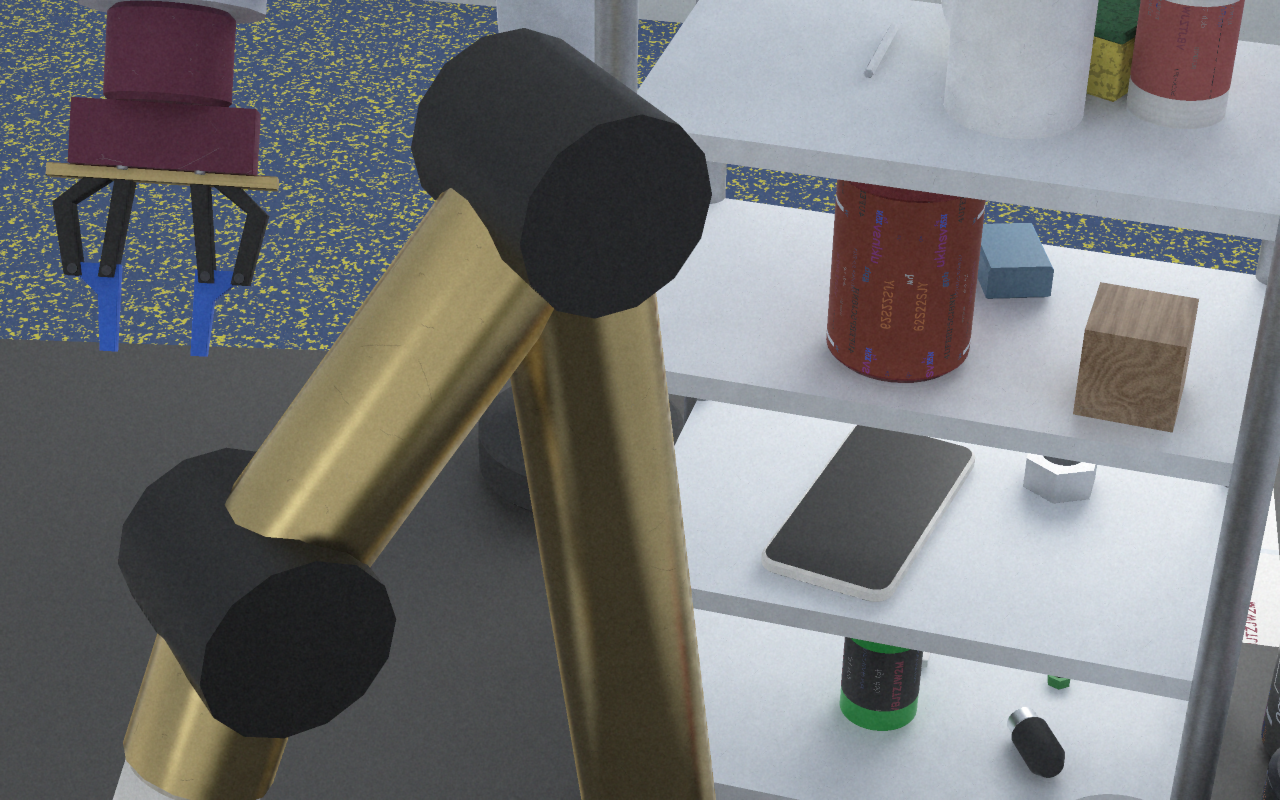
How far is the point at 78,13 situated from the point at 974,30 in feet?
11.738

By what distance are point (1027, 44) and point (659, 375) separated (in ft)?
1.154

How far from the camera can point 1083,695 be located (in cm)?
136.4

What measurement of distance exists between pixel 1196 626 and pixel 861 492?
0.202 meters

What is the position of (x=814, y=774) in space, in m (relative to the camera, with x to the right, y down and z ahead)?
(0.100, 0.215, 1.302)

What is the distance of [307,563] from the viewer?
74.4 centimetres

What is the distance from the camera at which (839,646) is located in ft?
4.592

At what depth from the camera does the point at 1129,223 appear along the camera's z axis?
371.0 cm

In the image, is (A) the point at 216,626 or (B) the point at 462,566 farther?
(B) the point at 462,566

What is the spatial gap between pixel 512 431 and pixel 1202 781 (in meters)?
0.562

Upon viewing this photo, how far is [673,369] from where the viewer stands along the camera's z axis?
3.797 feet

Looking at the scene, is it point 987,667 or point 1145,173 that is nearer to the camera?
point 1145,173

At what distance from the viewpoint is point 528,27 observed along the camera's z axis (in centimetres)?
134.6

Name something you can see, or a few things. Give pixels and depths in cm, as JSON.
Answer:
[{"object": "block", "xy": [1013, 262], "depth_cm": 121.7}, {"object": "nut", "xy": [1059, 478], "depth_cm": 128.7}]

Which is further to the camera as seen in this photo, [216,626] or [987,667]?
[987,667]

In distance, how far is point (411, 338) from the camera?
739 mm

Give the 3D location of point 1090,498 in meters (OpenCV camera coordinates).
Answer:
(0.259, 0.057, 1.302)

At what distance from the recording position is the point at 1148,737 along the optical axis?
1.332m
